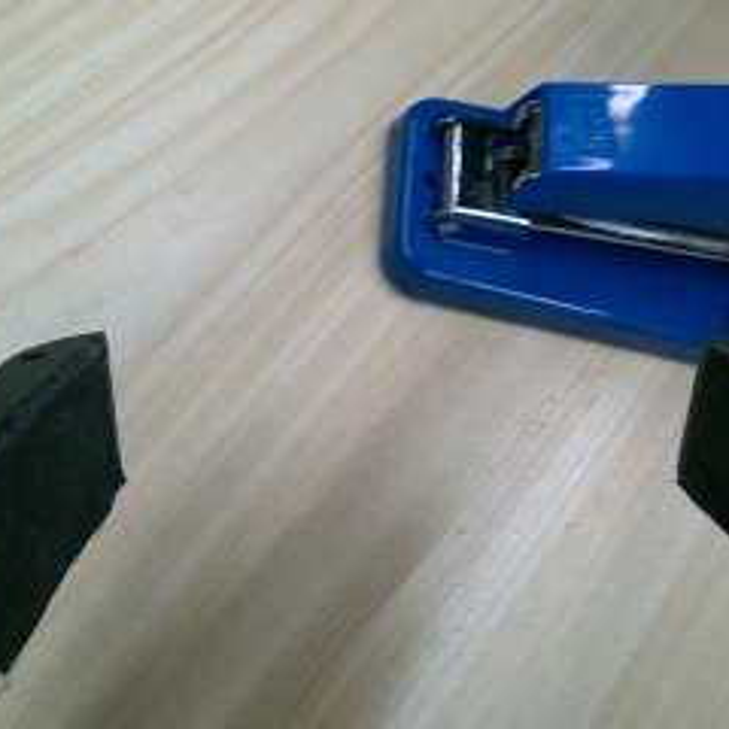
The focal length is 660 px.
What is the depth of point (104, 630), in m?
0.118
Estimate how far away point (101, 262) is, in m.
0.137
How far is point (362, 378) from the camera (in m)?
0.143
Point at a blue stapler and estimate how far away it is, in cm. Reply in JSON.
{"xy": [654, 220], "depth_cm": 13.6}
